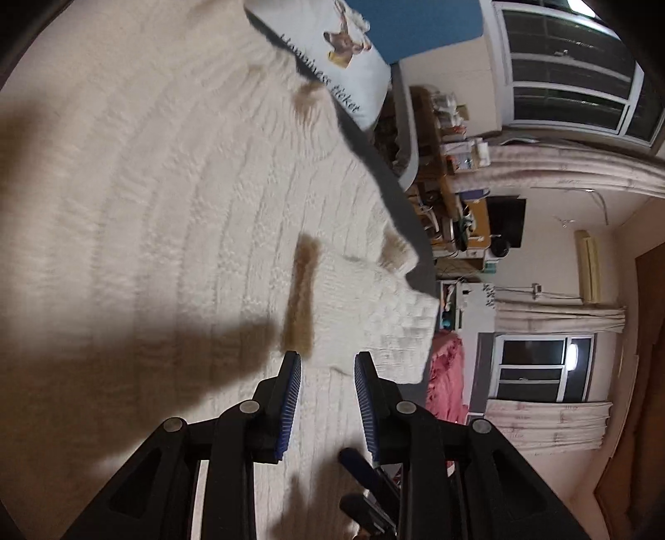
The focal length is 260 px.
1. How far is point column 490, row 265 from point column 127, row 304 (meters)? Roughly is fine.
2.99 m.
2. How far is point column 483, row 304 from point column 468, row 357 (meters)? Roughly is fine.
0.59 m.
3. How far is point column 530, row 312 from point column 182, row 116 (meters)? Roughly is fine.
3.12 m.
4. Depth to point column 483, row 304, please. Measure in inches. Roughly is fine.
94 in.
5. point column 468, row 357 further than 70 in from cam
Yes.
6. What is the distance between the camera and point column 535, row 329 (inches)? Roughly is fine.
83 in.
